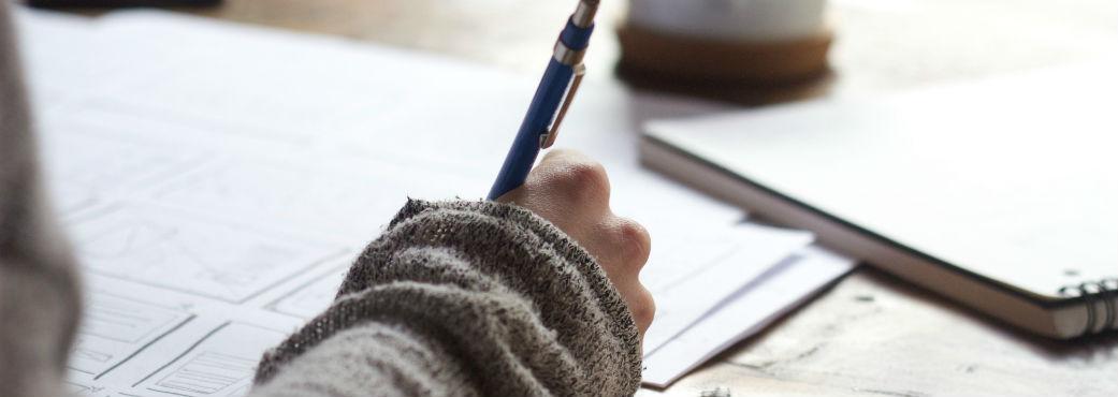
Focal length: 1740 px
(1) In this picture, how far from the camera is the wooden coaster? Round it.
Solution: 33 inches.
(2) The wooden coaster length? Round it.
Solution: 4 inches.
